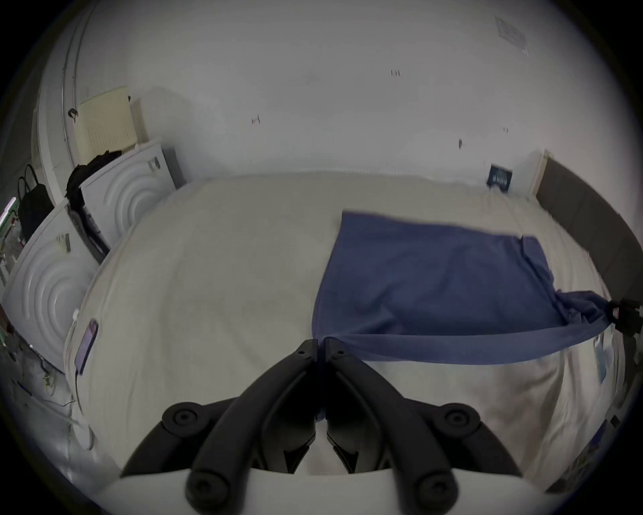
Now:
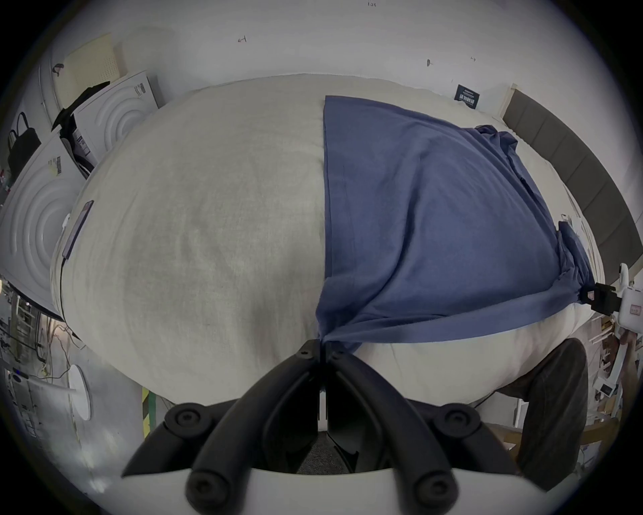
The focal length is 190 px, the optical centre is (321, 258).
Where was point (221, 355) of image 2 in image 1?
out of view
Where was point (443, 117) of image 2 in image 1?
[483, 236]
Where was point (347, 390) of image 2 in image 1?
on the gripper
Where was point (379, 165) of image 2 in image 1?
hidden
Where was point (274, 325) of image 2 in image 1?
out of view
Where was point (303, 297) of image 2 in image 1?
out of view
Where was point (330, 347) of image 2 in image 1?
on the gripper
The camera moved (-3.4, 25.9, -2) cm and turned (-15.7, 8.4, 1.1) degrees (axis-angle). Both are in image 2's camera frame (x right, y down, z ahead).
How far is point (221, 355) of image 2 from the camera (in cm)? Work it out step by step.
In image 1: out of view, so can't triangulate
Depth ≈ 13.6 cm
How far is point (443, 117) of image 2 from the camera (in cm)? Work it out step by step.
In image 1: (483, 236)
Lens distortion: too large to triangulate
Depth ≈ 38.4 cm
